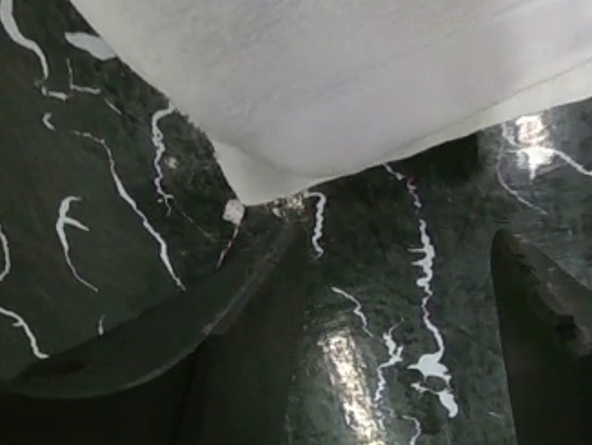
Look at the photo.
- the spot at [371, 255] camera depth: 176 mm
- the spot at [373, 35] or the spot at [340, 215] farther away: the spot at [340, 215]
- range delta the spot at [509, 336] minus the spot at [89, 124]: -25 mm
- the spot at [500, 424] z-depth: 208 mm
